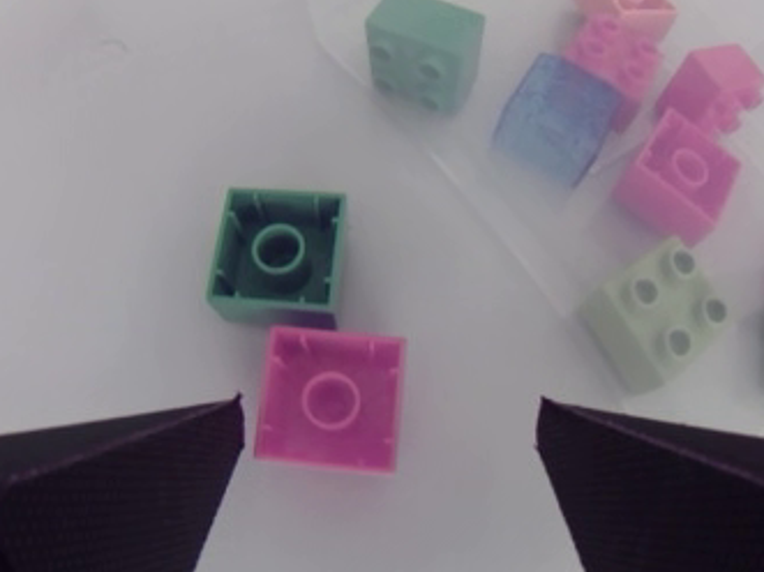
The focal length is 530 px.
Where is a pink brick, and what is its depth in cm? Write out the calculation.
Location: (333, 372)
Opposite edges: (263, 392), (398, 406)
Span in the image = sqrt((398 - 263)^2 + (406 - 392)^2) = 136 px
True span ≈ 3.1 cm
Distance = focal length * true span / span in the image = 530 * 3.1 / 136 = 12.1 cm
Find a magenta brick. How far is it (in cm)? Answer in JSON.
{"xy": [610, 49], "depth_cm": 15.9}
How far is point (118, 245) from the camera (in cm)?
14.8
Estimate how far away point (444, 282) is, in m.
0.148
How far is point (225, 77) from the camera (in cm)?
17.2
